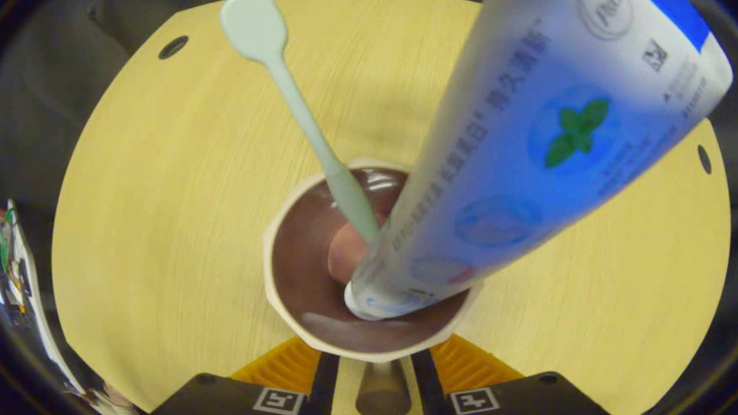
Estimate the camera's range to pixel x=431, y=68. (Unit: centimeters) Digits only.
22.1

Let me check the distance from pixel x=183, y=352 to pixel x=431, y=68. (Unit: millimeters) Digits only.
387

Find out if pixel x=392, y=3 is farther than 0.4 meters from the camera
no

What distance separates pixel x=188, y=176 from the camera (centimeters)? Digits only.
21.4

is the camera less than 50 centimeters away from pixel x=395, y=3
yes

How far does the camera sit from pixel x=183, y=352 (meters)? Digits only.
0.183

